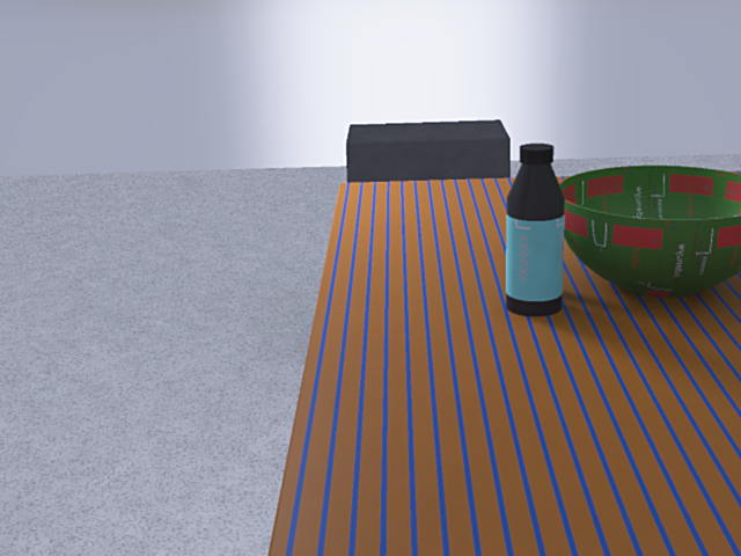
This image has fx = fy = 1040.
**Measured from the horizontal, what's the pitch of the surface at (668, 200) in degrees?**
72°

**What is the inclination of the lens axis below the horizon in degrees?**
19°

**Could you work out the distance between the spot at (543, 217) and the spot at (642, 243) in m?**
0.088 m

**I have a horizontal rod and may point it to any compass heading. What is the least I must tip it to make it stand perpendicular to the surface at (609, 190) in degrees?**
9°

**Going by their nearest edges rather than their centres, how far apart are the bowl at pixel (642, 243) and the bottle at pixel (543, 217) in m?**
0.014 m

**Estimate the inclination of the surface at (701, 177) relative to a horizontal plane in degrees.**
88°

